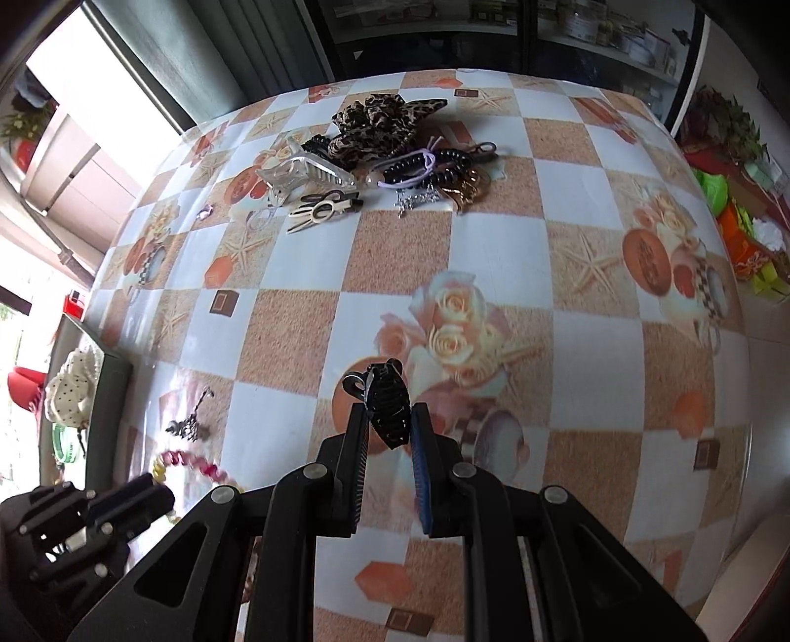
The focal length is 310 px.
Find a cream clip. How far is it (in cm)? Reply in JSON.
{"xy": [321, 209], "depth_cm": 20.8}
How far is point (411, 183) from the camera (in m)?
0.184
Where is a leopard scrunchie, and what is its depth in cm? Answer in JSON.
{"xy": [380, 123], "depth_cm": 19.2}
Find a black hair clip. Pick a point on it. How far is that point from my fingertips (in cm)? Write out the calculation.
Where the fingertips would meet: at (389, 420), depth ≈ 12.9 cm
Black hair clip: at (387, 409), depth ≈ 11.8 cm
Forward = object depth - fingertip depth = 11.8 - 12.9 = -1.1 cm
Right of the fingertips ≈ -0.1 cm
Down from the fingertips ≈ -0.8 cm
Distance = √(forward² + right² + down²) = √((-1.1)² + (-0.1)² + (-0.8)²) = 1.4 cm
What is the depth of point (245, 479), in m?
0.161
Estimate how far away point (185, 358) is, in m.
0.199
